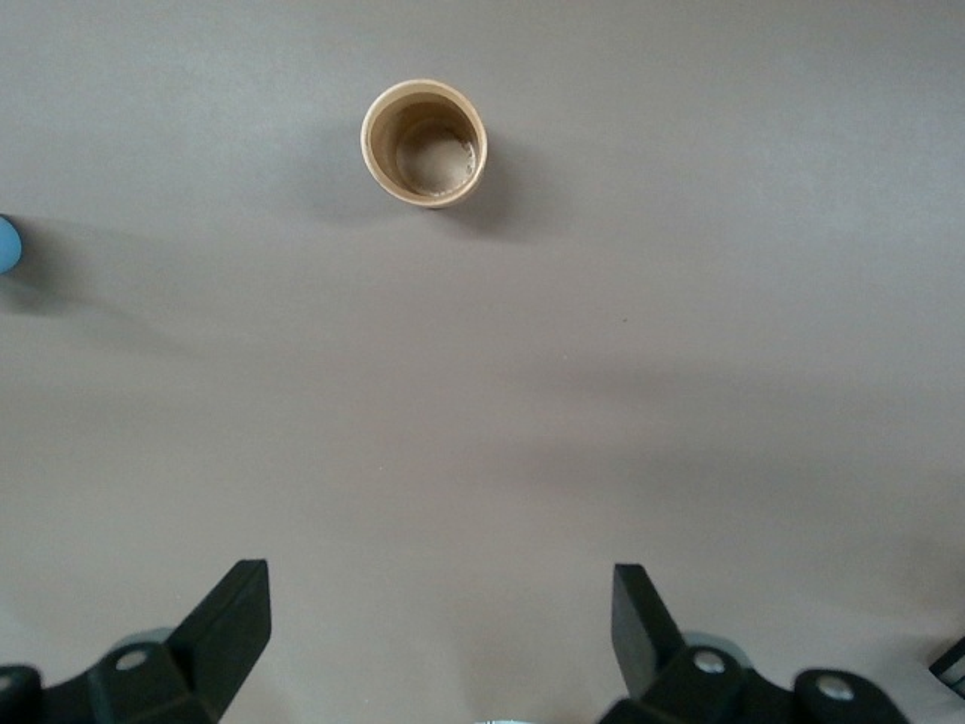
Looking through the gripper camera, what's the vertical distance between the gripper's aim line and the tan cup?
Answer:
Up: 210 mm.
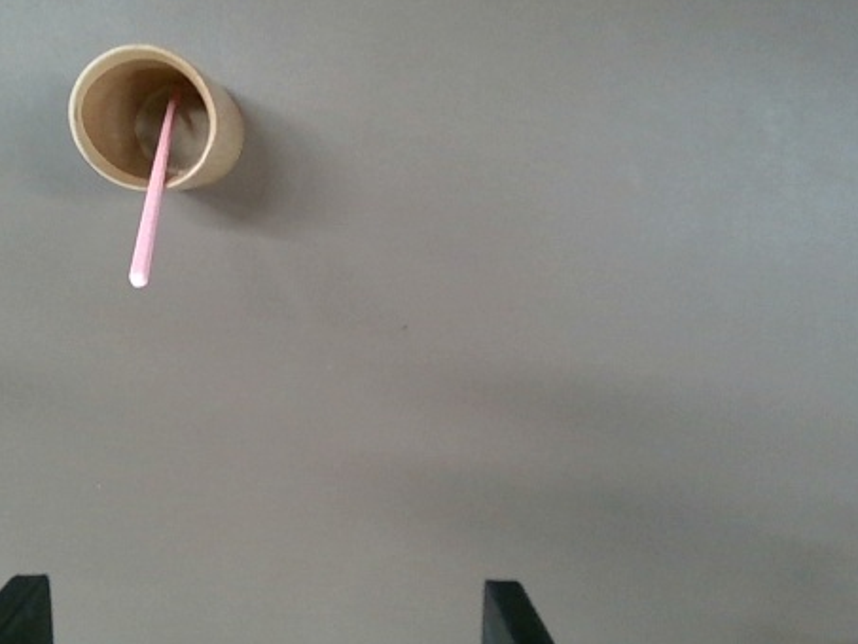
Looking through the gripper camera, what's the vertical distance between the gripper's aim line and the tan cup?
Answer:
Up: 170 mm.
